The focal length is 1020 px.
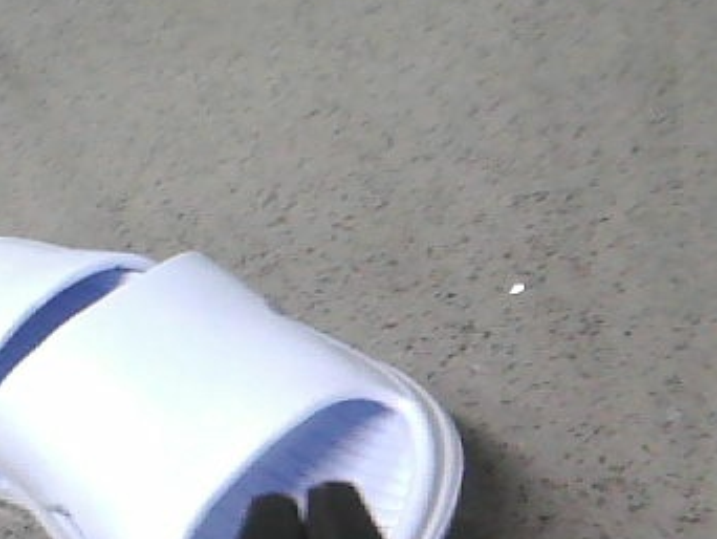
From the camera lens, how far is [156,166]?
494mm

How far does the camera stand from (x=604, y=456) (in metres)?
0.321

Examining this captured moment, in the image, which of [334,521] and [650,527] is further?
[650,527]

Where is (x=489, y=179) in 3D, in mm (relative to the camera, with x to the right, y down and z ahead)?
(53, -36, 418)

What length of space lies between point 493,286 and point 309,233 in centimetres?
8.8

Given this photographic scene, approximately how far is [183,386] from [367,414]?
49mm

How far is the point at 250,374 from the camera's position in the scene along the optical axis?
26.9 cm

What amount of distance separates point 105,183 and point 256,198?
0.297 ft

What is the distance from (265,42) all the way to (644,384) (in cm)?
29.0

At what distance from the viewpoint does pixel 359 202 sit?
0.433 m

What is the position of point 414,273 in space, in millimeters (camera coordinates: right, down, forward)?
(21, 2, 396)

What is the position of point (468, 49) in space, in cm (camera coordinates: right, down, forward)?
(5.0, -10.1, 47.8)

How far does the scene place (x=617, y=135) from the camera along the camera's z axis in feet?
1.352

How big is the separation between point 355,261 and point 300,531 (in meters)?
0.311

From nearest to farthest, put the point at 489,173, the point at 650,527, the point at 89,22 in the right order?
the point at 650,527 < the point at 489,173 < the point at 89,22

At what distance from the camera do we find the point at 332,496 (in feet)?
0.363

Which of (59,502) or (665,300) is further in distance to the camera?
(665,300)

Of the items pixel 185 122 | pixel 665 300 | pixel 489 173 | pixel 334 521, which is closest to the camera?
pixel 334 521

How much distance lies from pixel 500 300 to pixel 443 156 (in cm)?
8.6

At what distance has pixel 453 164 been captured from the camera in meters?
0.430

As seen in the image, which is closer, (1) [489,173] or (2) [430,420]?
(2) [430,420]

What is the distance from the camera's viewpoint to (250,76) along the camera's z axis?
520 millimetres

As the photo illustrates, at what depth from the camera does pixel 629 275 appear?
0.365 metres
